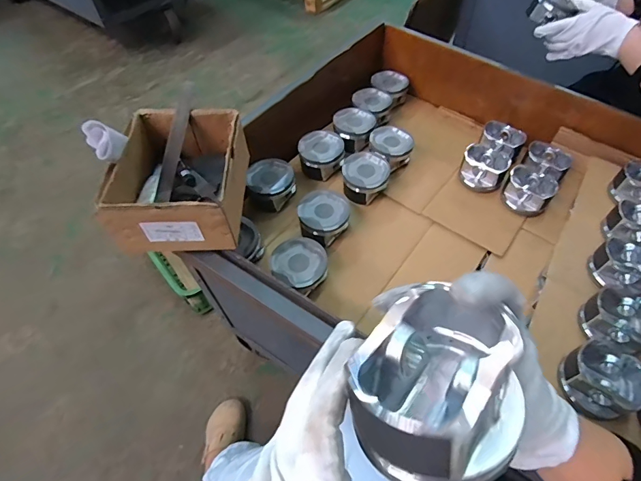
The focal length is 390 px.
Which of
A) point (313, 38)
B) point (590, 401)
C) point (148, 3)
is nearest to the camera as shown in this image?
point (590, 401)

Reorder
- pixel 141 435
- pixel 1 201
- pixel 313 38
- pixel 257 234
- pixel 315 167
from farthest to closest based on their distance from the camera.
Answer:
pixel 313 38
pixel 1 201
pixel 141 435
pixel 315 167
pixel 257 234

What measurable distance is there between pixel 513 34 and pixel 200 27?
1615mm

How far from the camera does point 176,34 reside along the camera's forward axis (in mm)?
2026

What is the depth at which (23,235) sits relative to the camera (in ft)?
4.432

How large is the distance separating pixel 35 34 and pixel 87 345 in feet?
6.024

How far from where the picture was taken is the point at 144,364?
1135mm

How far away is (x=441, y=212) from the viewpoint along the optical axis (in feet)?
2.446

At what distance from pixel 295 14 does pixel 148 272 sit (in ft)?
5.902

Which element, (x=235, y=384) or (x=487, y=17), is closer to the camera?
(x=235, y=384)

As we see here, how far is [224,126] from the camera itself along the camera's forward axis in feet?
1.971

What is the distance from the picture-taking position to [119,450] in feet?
3.218

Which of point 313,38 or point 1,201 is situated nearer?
point 1,201

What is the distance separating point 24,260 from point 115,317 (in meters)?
0.404

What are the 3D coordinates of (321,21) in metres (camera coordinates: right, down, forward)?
(0.022, -1.273, 2.288)

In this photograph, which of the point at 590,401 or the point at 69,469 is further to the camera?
the point at 69,469

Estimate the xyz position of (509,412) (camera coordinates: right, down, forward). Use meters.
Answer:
(0.097, 0.088, 0.189)

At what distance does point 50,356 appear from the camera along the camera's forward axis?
3.784 ft

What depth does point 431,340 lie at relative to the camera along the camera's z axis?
9.44 inches

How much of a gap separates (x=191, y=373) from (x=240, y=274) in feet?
2.165

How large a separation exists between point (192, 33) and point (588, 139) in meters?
1.989

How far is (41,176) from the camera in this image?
5.751 feet

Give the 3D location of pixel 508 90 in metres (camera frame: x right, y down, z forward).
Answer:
(0.424, -0.337, 0.832)
